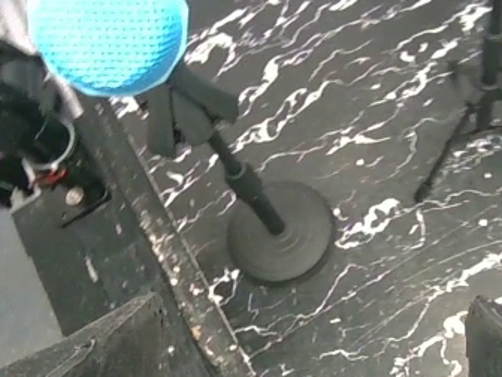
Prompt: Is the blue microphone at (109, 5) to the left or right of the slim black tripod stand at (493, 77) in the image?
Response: Left.

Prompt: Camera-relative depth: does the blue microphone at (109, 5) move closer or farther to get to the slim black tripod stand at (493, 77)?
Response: Farther.

